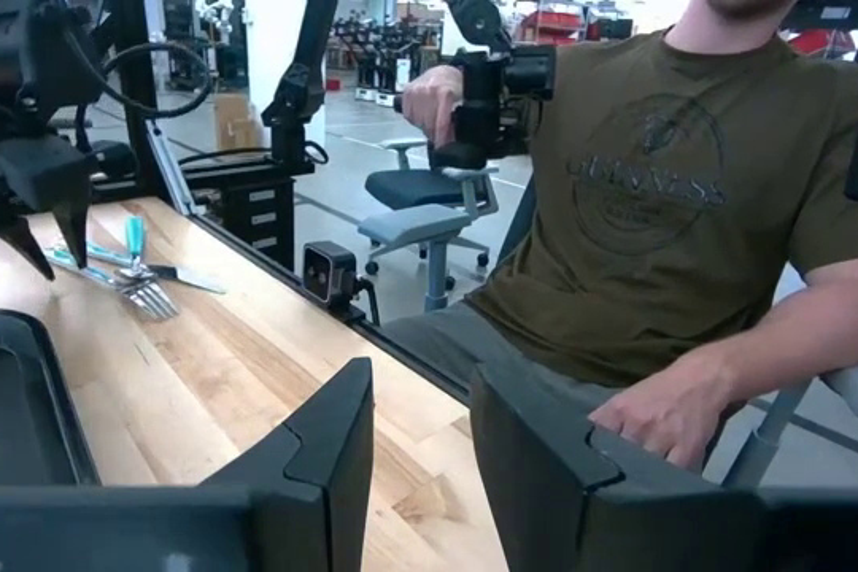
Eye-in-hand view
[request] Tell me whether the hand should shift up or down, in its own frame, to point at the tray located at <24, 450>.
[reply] You'd move down.
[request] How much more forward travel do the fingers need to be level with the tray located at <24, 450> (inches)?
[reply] 6.1 in in the pointing direction.
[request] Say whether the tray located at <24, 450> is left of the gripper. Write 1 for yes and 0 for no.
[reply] 1
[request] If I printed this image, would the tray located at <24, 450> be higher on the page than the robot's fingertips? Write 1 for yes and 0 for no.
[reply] 0.
